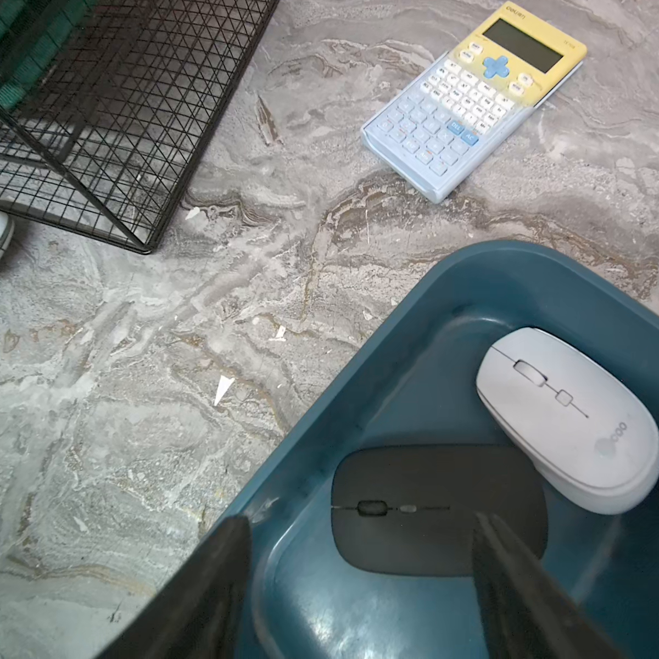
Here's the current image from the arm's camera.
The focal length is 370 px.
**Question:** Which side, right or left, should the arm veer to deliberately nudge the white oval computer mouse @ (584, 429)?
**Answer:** right

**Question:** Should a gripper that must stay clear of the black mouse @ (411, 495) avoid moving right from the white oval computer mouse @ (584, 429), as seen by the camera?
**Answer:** no

